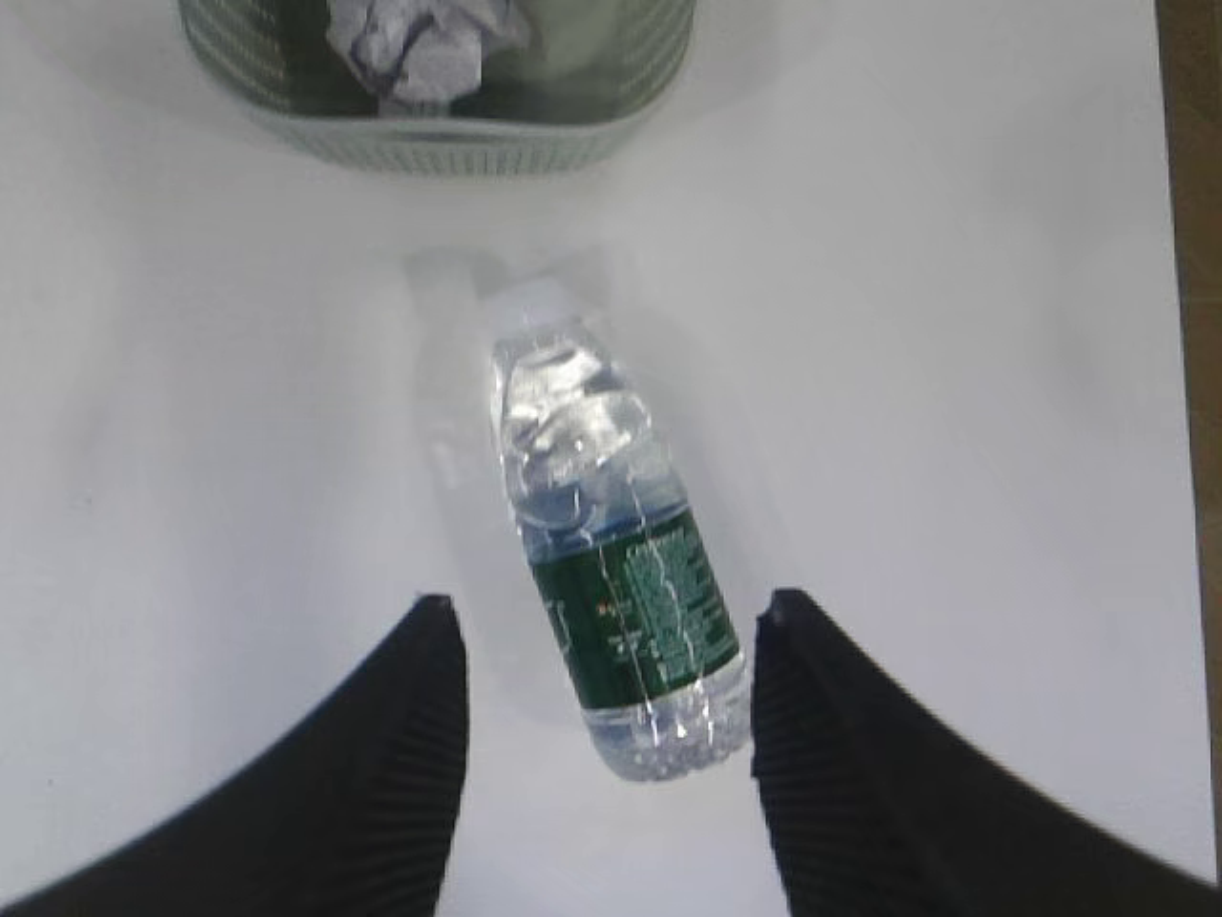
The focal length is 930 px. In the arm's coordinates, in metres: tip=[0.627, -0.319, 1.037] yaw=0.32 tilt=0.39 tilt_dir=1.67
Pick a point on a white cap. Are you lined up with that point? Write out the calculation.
White cap: pixel (537, 304)
Where the gripper would land: (543, 470)
Gap right in the image ≈ 0.000 m
Gap up in the image ≈ 0.057 m
Image right, in the arm's axes = (cos(yaw), sin(yaw)) = (cos(0.32), sin(0.32)) = (0.949, 0.315)
Image up, in the arm's axes = (-sin(yaw), cos(yaw)) = (-0.315, 0.949)
Move = gap right · image right + gap up · image up = 0.000 · (0.949, 0.315) + 0.057 · (-0.315, 0.949) = (-0.018, 0.054) m
Goal = tip + move = (0.627, -0.319) + (-0.018, 0.054) = (0.609, -0.265) m
Length of the move = √((-0.018)² + 0.054²) = 0.057 m
Lined up (within 0.02 m)? 0.057 ≥ 0.02, so no
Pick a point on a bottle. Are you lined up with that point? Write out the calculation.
Bottle: pixel (646, 639)
Where the gripper would land: (543, 470)
Gap right in the image ≈ 0.033 m
Gap up in the image ≈ -0.054 m
Image right, in the arm's axes = (cos(yaw), sin(yaw)) = (cos(0.32), sin(0.32)) = (0.949, 0.315)
Image up, in the arm's axes = (-sin(yaw), cos(yaw)) = (-0.315, 0.949)
Move = gap right · image right + gap up · image up = 0.033 · (0.949, 0.315) + (-0.054) · (-0.315, 0.949) = (0.048, -0.041) m
Goal = tip + move = (0.627, -0.319) + (0.048, -0.041) = (0.675, -0.360) m
Length of the move = √(0.048² + (-0.041)²) = 0.063 m
Lined up (within 0.02 m)? 0.063 ≥ 0.02, so no
